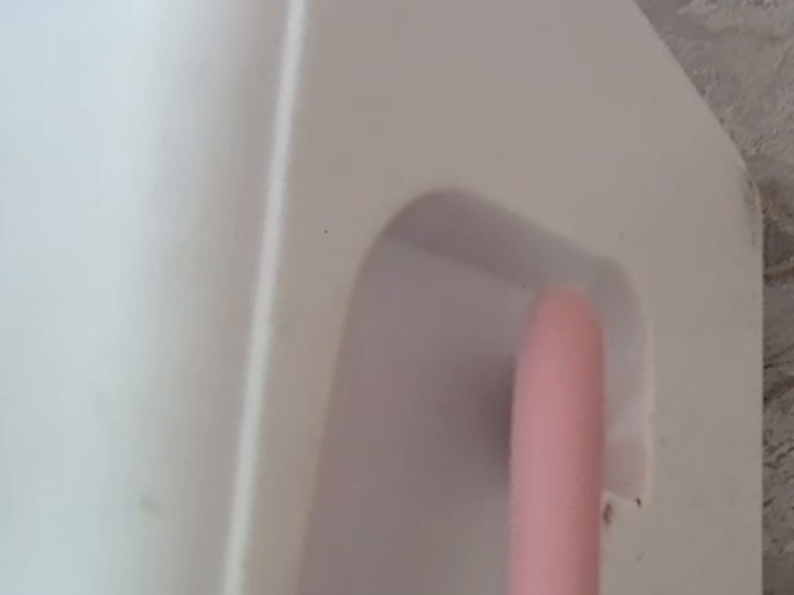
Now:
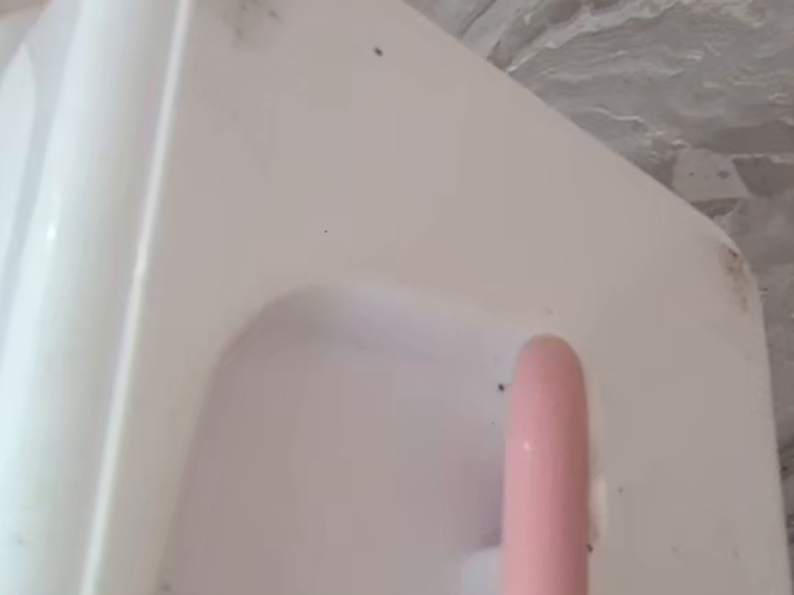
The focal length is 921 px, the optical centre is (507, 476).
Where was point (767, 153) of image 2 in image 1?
out of view
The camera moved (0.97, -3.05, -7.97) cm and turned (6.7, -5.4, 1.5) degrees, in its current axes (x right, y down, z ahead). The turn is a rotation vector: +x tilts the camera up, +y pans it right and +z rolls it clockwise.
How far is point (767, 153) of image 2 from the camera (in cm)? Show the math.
Match in image 1: out of view, so can't triangulate
Depth by eye: about 31.7 cm
